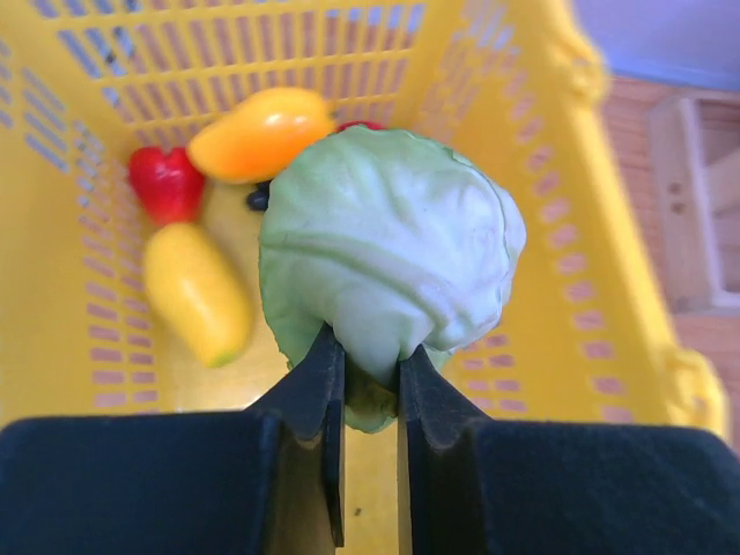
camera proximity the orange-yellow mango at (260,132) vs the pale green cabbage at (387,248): The pale green cabbage
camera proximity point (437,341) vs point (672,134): Point (437,341)
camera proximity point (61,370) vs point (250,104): Point (61,370)
